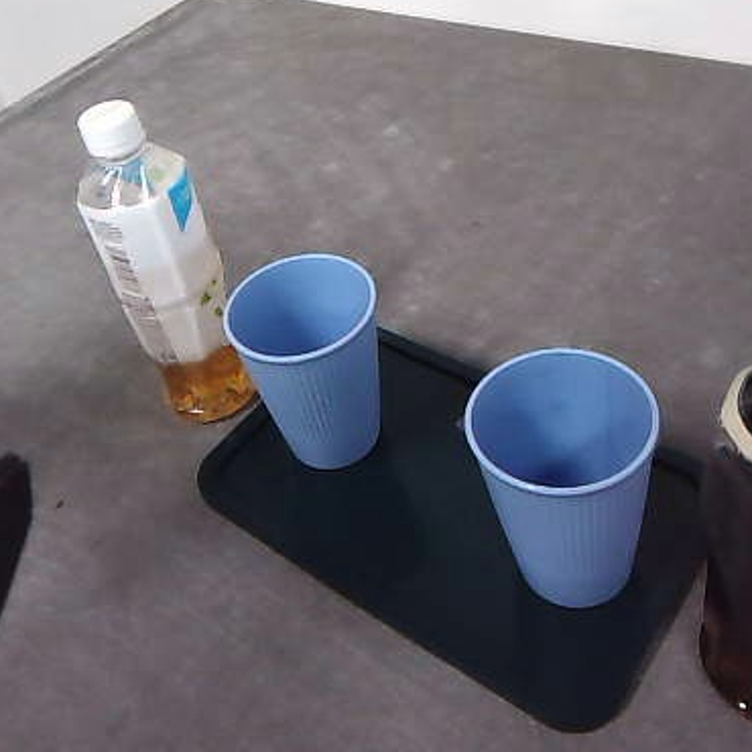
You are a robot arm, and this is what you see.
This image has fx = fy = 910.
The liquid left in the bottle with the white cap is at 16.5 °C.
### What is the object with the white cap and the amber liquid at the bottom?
It is a clear plastic drink bottle with a mostly white label.

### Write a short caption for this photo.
Two blue cups stand on a dark tray, with a partly filled plastic bottle beside it on a grey surface.

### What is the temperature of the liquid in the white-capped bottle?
16.5 °C

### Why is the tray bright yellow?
The tray isn't yellow; it is a very dark, nearly black colour.

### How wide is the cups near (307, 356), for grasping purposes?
7.3 cm.

